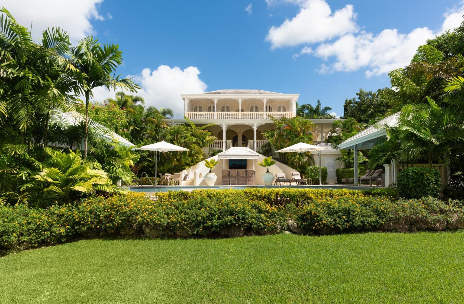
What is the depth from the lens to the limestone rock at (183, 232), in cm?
618.4
